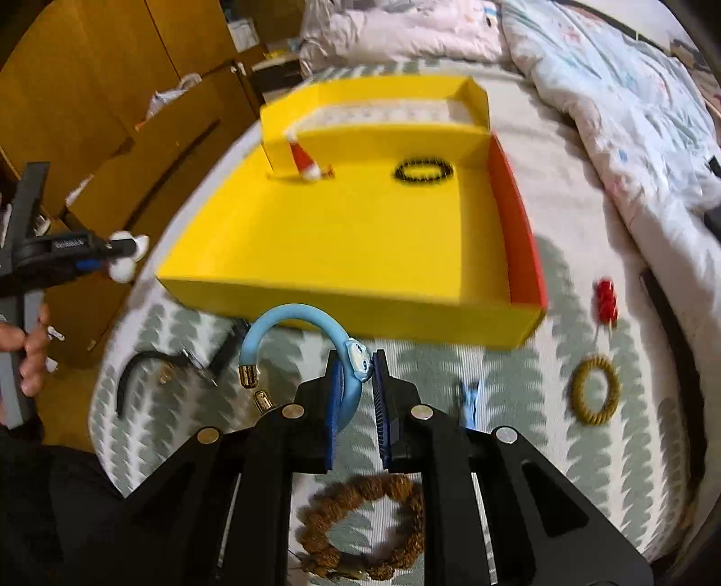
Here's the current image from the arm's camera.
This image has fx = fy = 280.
Operator: What's the distance from my viewpoint to the point at (191,422)? Report lengths in cm. Answer in JSON.
Robot: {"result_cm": 20.8}
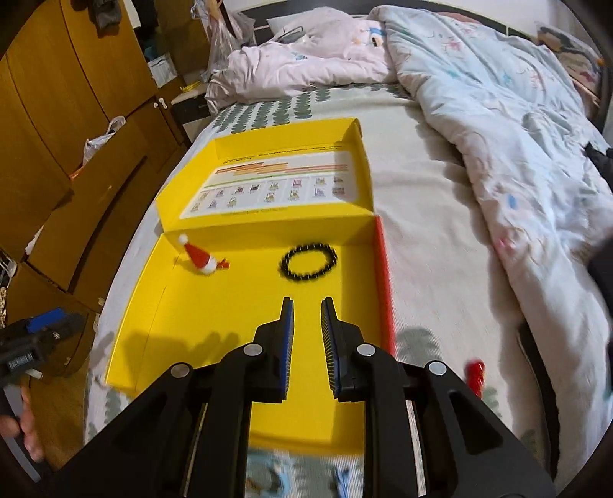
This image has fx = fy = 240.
Operator: What's the distance from my viewpoint to the point at (172,353)? Report lengths in cm. Answer in JSON.
Robot: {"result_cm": 26.0}
